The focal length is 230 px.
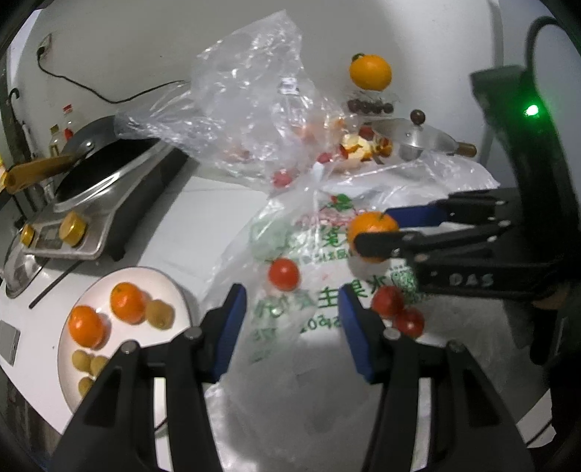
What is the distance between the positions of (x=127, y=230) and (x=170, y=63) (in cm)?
47.0

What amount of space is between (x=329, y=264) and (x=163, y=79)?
61.9 cm

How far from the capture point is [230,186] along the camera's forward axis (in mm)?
356

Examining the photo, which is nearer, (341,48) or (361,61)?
(361,61)

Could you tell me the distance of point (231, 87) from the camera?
0.241 meters

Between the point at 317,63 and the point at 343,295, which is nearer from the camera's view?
the point at 343,295

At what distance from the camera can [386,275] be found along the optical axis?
0.684ft

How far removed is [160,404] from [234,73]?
36.2cm

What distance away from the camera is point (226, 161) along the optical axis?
1.105 feet

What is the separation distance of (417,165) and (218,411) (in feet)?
0.958

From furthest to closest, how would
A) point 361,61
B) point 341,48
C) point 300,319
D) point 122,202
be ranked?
point 341,48 > point 361,61 > point 122,202 > point 300,319

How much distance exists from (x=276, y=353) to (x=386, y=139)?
0.351 metres

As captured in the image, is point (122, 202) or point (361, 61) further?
point (361, 61)

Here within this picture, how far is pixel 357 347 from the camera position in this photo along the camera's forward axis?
0.082 meters

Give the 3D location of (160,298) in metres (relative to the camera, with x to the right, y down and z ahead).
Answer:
(-0.123, 0.060, 0.184)

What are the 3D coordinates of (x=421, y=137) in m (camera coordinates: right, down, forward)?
(0.224, -0.167, 0.313)

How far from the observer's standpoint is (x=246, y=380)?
0.144 metres

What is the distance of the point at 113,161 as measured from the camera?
0.932 ft

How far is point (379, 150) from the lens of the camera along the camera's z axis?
13.96 inches

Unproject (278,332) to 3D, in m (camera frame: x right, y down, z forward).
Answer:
(-0.010, 0.079, 0.174)

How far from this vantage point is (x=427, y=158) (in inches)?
8.40

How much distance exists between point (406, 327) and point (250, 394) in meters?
0.127

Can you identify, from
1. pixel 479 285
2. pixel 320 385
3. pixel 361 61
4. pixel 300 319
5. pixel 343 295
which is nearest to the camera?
pixel 479 285
